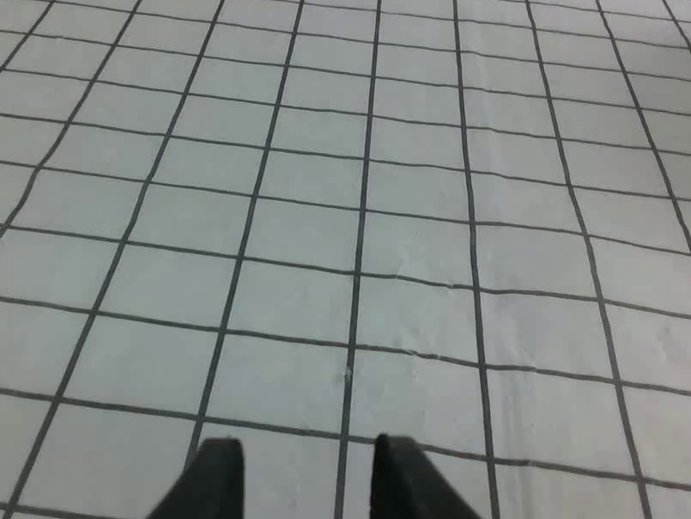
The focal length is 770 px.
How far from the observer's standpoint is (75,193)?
1.120 feet

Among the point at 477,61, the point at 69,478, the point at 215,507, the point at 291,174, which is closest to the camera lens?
the point at 215,507

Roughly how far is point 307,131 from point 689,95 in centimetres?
23.0

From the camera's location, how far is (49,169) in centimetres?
35.2

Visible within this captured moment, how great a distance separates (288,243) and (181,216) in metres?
0.049

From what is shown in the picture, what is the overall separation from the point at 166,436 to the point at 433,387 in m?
0.098

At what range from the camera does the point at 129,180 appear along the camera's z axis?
35.3cm

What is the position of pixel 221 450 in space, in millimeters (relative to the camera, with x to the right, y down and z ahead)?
(-17, 27, 106)

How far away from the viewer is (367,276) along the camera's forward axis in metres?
0.324

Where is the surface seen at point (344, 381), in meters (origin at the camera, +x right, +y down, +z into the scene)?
(0.000, 0.044, 0.281)

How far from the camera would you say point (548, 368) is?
297mm

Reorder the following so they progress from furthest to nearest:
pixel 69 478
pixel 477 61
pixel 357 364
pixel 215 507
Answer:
1. pixel 477 61
2. pixel 357 364
3. pixel 69 478
4. pixel 215 507

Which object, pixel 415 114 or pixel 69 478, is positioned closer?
pixel 69 478

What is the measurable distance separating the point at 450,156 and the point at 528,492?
190mm

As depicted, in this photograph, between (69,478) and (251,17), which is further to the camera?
(251,17)

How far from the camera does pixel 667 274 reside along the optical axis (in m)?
0.346

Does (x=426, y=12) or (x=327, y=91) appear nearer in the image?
(x=327, y=91)

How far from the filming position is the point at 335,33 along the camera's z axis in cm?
48.4

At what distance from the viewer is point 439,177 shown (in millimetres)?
382

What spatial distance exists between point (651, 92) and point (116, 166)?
308 millimetres

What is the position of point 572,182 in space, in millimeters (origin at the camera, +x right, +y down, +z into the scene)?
(110, -37, 390)

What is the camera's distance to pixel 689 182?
401 mm

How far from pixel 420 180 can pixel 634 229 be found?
0.324 feet
